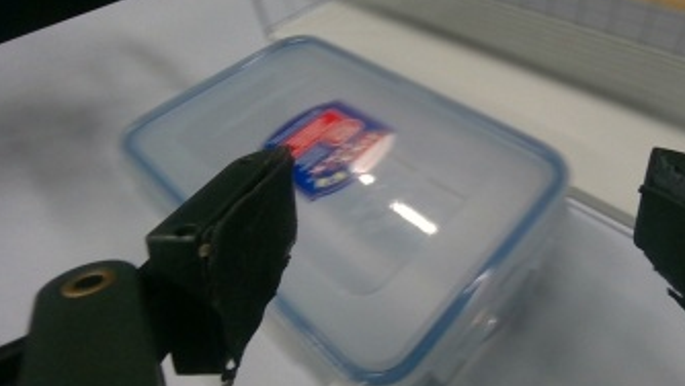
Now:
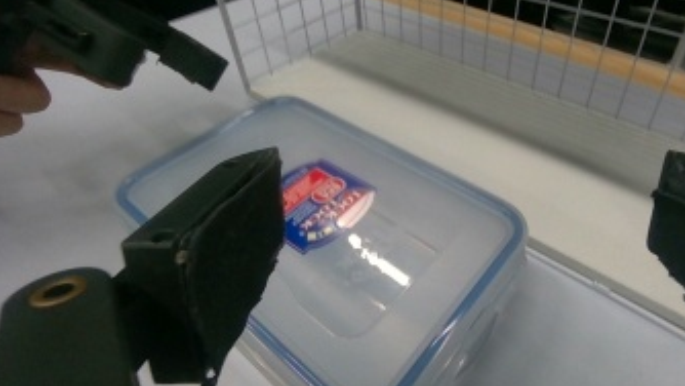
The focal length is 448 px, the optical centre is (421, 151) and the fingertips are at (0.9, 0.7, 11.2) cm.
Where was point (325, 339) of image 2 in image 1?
[332, 297]
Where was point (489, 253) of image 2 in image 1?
[524, 201]
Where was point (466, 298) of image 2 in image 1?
[496, 253]
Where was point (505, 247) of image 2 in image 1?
[544, 195]
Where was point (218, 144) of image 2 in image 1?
[229, 86]
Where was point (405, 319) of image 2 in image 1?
[424, 274]
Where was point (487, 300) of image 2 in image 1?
[520, 255]
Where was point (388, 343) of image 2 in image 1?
[405, 301]
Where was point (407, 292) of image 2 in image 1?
[428, 243]
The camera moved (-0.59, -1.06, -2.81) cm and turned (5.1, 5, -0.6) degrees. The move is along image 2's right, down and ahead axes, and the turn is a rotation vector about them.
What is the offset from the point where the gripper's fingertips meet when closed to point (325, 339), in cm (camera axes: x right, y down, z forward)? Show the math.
In image 1: (332, 297)
Lens distortion: small
Corrected for the turn = (332, 297) rotated by (-5.1, -5, 0.6) degrees = (285, 345)
Disparity in x = 285 - 325 = -40 px
Pixels from centre = 285 - 421 = -136 px
Depth = (focal length * move right - pixels from centre * move ahead) / disparity = (448 * (-0.59) - (-136) * (-2.81)) / (-40) = (-264.32 - 382.16) / (-40) = -646.48 / (-40) = 16.2 cm
Right of the camera = (x - centre x) * depth / focal length = (325 - 421) * 16.2 / 448 = -3.5 cm
Down from the camera = (y - centre y) * depth / focal length = (339 - 151) * 16.2 / 448 = 6.8 cm
Offset = (right, down, depth) - fingertips = (-3.5, 6.8, 16.2) - (0.9, 0.7, 11.2) = (-4.4, 6.1, 5.0) cm
Between the fingers? no
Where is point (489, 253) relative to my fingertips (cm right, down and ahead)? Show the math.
In image 1: (524, 201)
Lens distortion: small
Corrected for the turn = (524, 201) rotated by (-5.1, -5, 0.6) degrees = (484, 242)
Disparity in y = 242 - 253 = -11 px
Pixels from centre = 242 - 151 = 91 px
Depth = (focal length * move down - pixels from centre * move ahead) / disparity = (448 * (-1.06) - 91 * (-2.81)) / (-11) = (-474.88 - (-255.71)) / (-11) = -219.17 / (-11) = 19.9 cm
Right of the camera = (x - centre x) * depth / focal length = (489 - 421) * 19.9 / 448 = 3.0 cm
Down from the camera = (y - centre y) * depth / focal length = (253 - 151) * 19.9 / 448 = 4.5 cm
Offset = (right, down, depth) - fingertips = (3.0, 4.5, 19.9) - (0.9, 0.7, 11.2) = (2.1, 3.8, 8.7) cm
Between the fingers? no
